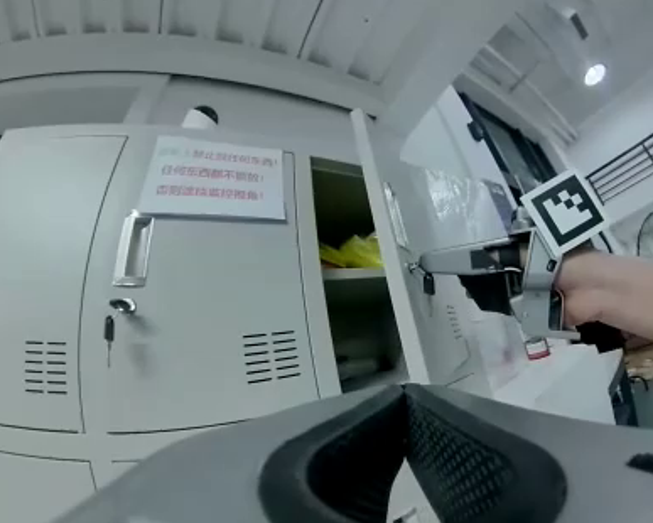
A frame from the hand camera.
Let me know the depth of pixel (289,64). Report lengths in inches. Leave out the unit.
45.8

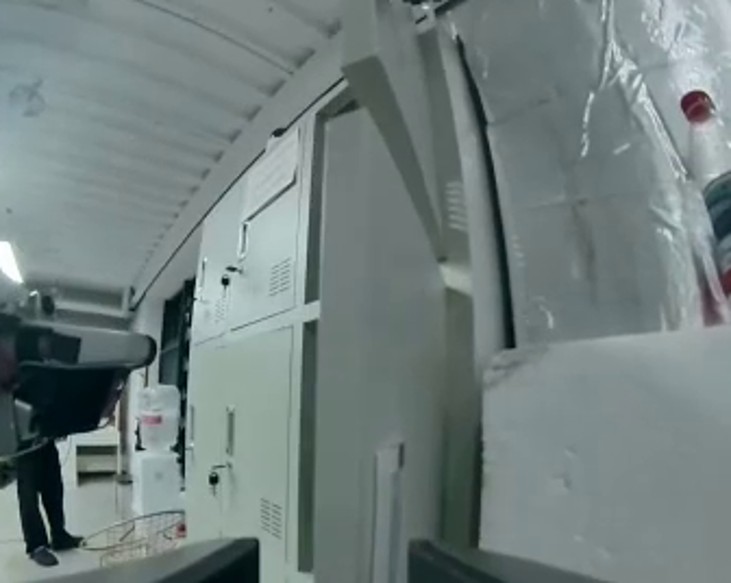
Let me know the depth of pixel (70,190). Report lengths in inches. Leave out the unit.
86.3

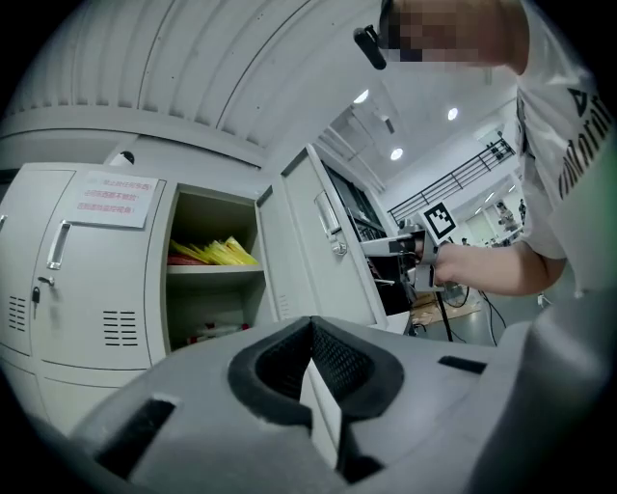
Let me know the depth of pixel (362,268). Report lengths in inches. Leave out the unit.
8.2

